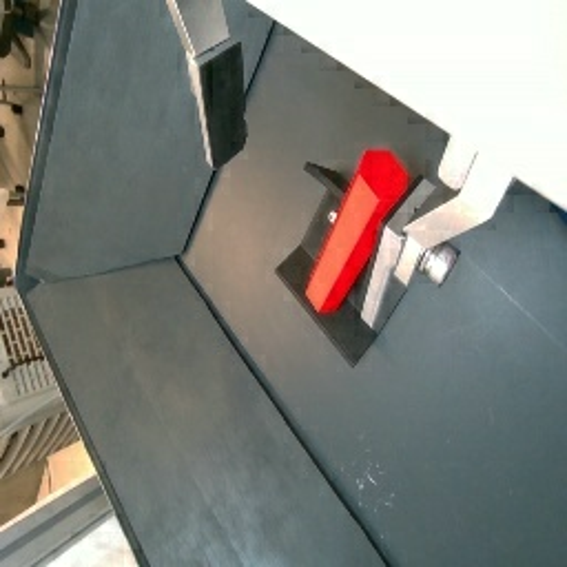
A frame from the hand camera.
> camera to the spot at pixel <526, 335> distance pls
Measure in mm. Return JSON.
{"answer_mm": 305}
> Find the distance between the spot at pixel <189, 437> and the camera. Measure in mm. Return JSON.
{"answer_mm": 440}
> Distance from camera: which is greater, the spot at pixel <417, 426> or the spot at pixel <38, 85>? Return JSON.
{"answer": "spot at pixel <38, 85>"}
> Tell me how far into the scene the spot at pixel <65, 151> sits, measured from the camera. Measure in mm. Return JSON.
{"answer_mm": 460}
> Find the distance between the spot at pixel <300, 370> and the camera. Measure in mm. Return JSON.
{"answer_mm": 436}
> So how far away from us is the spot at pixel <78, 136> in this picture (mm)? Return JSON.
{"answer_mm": 452}
